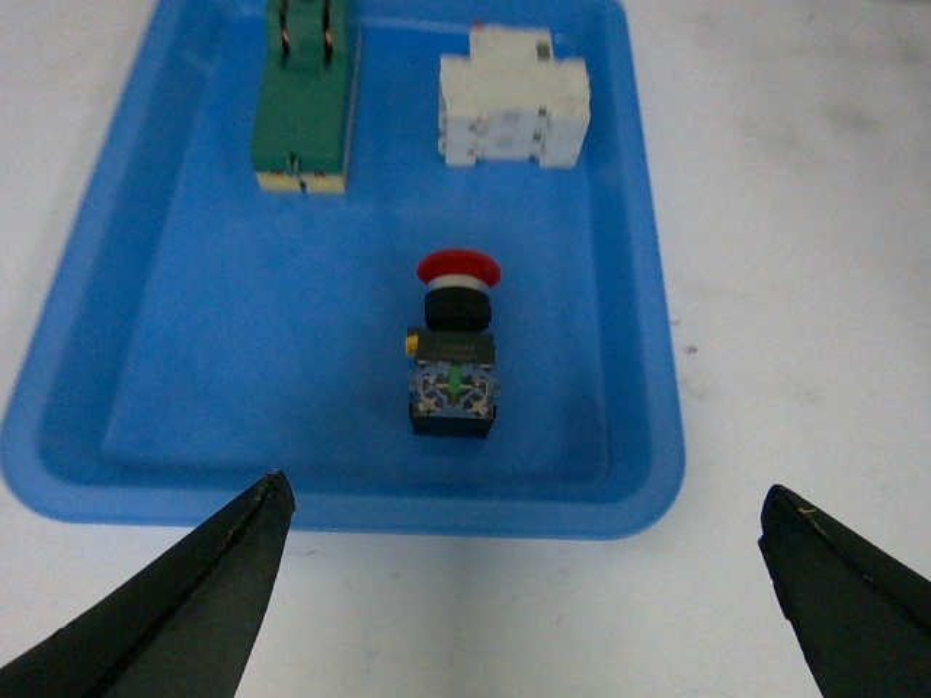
[request] Given the gripper's current pointing direction, how far ahead of the fingertips is the red-capped black push-button at 454,365 in centimeters? Reply in plain English.
[reply] I'd say 12.4 centimetres.
[request] What left-right shift would put the TCP in line with the red-capped black push-button at 454,365 in centimeters? Reply in plain English.
[reply] My estimate is 1.3 centimetres to the left.
[request] L/R offset to the blue plastic tray at 191,365 from the tips in centimeters? Reply in plain English.
[reply] 13.3 centimetres to the left, more or less.
[request] what depth is the blue plastic tray at 191,365 at
Report lengths in centimeters. Reply in plain English.
[reply] Depth: 26.3 centimetres.
